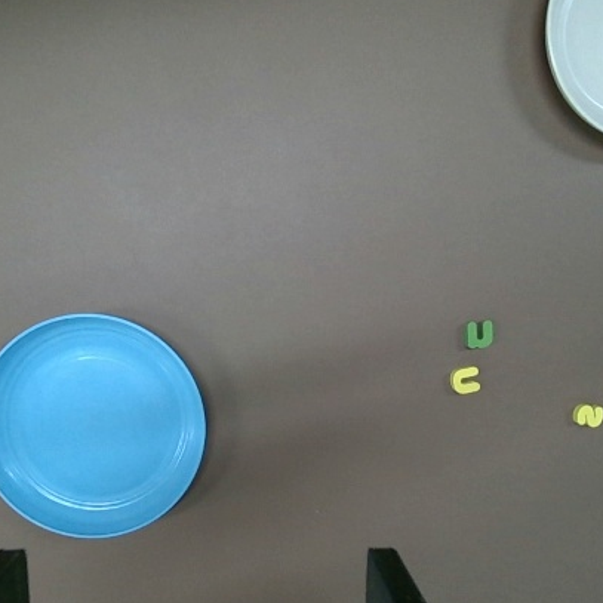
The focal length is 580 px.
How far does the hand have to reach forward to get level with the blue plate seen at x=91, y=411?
Approx. 34.3 centimeters.
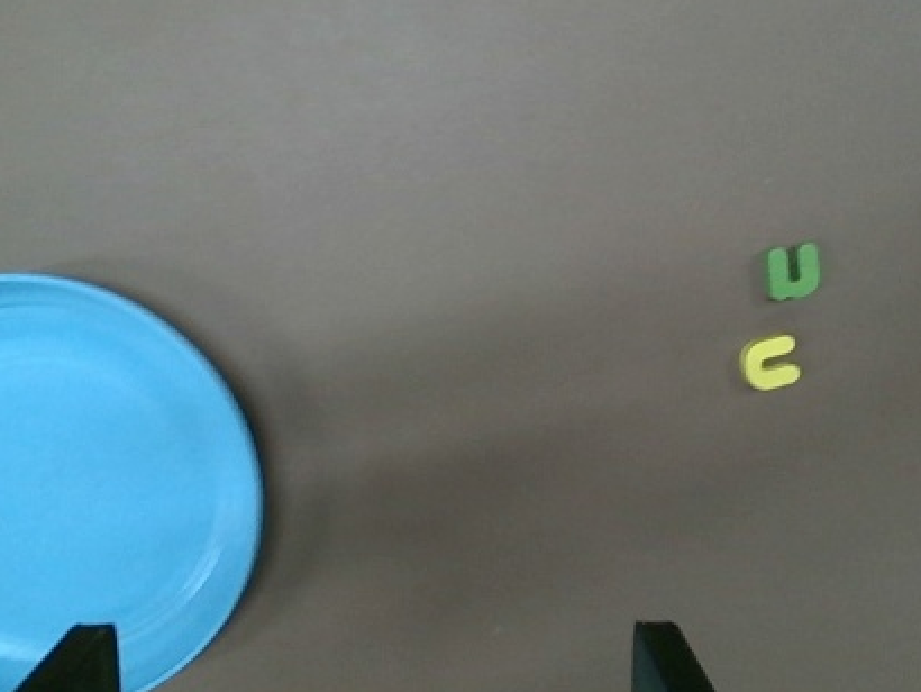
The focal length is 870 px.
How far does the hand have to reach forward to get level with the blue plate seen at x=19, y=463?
Approx. 22.2 centimeters.
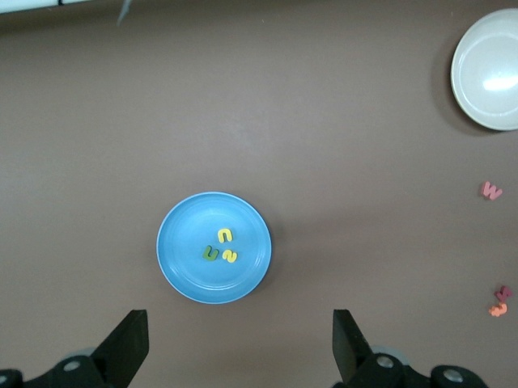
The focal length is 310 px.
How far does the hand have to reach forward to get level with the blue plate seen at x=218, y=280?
Approx. 39.1 centimeters.
